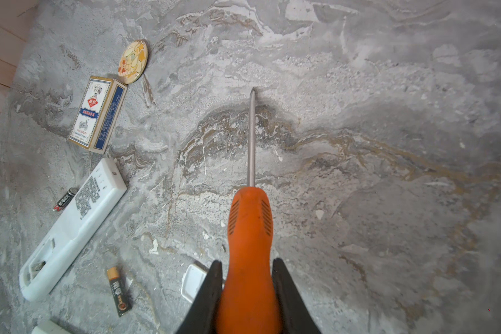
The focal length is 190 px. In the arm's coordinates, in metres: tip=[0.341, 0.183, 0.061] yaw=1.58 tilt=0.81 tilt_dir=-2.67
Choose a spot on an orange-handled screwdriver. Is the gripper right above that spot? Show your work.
Orange-handled screwdriver: pixel (248, 310)
Going straight down, the gripper lands at: (242, 270)
Offset right in the picture ≈ 0.016 m
Offset up in the picture ≈ -0.002 m
Picture right, in the arm's axes = (cos(yaw), sin(yaw)) = (cos(1.58), sin(1.58)) = (-0.009, 1.000)
Picture up, in the arm's axes = (-sin(yaw), cos(yaw)) = (-1.000, -0.009)
Move = offset right * picture right + offset up * picture up = 0.016 * (-0.009, 1.000) + (-0.002) * (-1.000, -0.009) = (0.002, 0.016) m
Goal = tip + move = (0.341, 0.183) + (0.002, 0.016) = (0.343, 0.199) m
Distance to move = sqrt(0.002^2 + 0.016^2) = 0.016 m
Lined up (within 0.02 m)? 0.016 < 0.02, so yes
